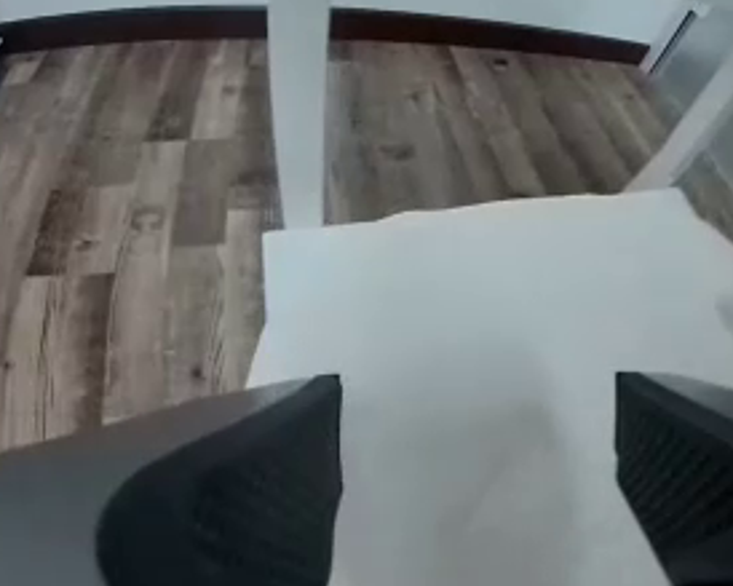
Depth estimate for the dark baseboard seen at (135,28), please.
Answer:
The camera is 96.2 centimeters from the dark baseboard seen at (135,28).
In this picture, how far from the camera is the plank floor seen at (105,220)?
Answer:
I'd say 78.4 centimeters.
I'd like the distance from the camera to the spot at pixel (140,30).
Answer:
Depth: 97.3 centimeters.
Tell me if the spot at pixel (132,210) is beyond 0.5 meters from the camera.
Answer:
yep
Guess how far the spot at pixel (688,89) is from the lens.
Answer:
It's 103.3 centimeters away.
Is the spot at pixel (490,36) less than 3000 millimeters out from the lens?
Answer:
yep
